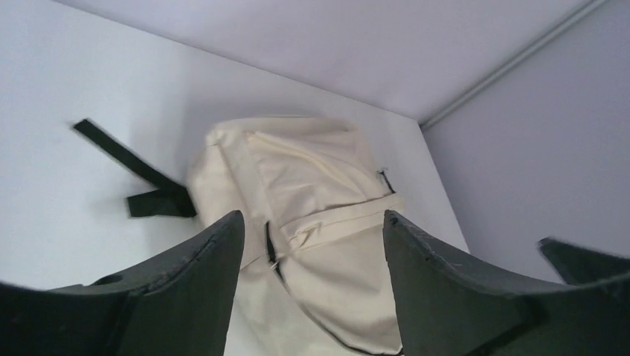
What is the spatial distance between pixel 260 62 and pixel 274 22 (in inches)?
3.88

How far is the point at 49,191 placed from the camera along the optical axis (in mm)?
369

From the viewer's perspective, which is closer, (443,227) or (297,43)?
(297,43)

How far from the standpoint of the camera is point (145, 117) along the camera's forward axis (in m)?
0.479

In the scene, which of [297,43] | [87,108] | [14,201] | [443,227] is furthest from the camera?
[443,227]

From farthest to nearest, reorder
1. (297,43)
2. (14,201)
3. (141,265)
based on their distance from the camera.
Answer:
(297,43) > (14,201) > (141,265)

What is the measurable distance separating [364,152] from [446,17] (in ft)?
1.206

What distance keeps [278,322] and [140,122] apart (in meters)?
0.345

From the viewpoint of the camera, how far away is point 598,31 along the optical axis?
0.703 metres

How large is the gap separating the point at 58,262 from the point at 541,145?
3.117 feet

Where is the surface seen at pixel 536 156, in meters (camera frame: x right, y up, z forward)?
(0.545, 0.052, 0.781)

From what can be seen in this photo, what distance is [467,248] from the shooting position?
2.719 ft

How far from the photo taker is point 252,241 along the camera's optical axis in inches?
14.40

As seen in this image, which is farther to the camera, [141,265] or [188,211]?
[188,211]

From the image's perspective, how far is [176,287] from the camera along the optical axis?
7.7 cm

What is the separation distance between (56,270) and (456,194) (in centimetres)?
91.5

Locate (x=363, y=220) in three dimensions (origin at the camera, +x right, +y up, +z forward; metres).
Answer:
(0.065, -0.057, 0.434)

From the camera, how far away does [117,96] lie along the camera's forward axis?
0.469m

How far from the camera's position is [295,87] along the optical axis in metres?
0.716

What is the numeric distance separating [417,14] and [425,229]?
46.8 centimetres

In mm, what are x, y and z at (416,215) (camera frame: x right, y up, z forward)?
(239, -89, 755)

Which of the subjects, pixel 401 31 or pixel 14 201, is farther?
pixel 401 31

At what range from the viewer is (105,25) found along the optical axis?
513 millimetres
